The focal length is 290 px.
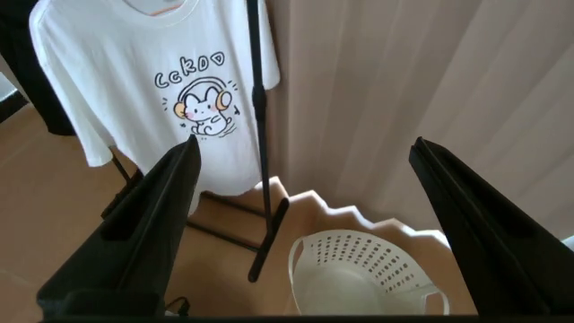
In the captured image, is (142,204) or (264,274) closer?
(142,204)

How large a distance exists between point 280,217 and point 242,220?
0.553 feet

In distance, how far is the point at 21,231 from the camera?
1.280 metres

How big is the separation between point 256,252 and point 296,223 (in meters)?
0.214

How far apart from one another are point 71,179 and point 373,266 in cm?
147.3

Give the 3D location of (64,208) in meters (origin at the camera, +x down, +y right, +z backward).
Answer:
(0.216, -1.053, -1.341)

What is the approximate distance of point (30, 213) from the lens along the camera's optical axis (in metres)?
1.329

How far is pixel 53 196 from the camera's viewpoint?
137.5cm

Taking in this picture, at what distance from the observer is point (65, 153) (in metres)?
1.494

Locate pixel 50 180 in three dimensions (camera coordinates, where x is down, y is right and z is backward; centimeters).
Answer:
(9.0, -118.1, -141.8)

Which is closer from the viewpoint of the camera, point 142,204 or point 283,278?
point 142,204

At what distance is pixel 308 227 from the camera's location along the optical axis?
4.209 feet

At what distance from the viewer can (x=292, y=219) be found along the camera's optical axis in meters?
1.307

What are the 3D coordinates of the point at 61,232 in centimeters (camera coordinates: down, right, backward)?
(31.5, -101.7, -127.9)

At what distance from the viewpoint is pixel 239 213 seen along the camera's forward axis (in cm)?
131.2

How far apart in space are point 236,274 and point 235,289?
58 mm

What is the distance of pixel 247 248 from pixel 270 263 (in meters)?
0.115

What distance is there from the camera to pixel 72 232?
127.8 cm

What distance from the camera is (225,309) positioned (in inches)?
42.54

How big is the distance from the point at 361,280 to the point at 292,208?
422 mm
